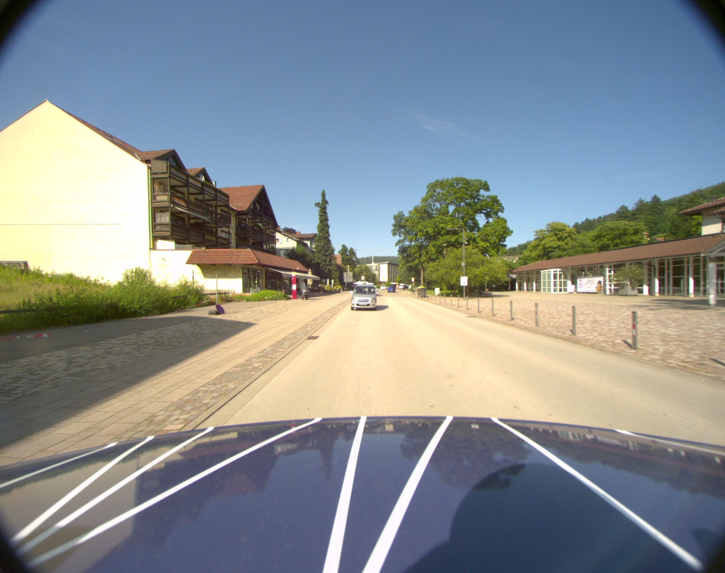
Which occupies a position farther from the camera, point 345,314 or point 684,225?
point 684,225

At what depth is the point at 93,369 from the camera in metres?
5.14

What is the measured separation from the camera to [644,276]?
2333 centimetres

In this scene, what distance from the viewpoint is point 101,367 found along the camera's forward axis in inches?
209

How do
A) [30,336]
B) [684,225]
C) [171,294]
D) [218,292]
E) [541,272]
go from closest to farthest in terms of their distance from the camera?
[30,336], [171,294], [218,292], [541,272], [684,225]

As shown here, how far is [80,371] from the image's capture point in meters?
5.07

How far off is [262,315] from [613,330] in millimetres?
14678

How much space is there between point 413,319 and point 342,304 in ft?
32.1

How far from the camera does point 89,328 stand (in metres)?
10.2

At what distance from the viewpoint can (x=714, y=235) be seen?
2102 centimetres

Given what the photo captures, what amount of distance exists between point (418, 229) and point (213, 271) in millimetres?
32376

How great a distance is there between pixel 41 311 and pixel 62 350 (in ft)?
18.8

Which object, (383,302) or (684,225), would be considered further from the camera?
(684,225)

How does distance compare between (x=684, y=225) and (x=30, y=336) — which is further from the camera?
(x=684, y=225)

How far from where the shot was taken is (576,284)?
32.0 meters

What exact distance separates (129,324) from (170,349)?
245 inches

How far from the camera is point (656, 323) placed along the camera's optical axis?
9.33m

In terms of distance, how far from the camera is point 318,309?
1719 centimetres

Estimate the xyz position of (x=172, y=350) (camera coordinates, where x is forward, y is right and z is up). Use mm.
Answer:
(6666, -5022, -1609)

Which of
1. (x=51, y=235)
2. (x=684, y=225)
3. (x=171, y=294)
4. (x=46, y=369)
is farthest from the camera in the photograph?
(x=684, y=225)

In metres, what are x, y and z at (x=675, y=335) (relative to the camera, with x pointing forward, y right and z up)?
(7.47, 9.15, -1.36)

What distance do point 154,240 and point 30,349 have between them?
853 inches

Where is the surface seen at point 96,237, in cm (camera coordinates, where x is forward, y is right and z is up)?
(2351, -2467, 476)
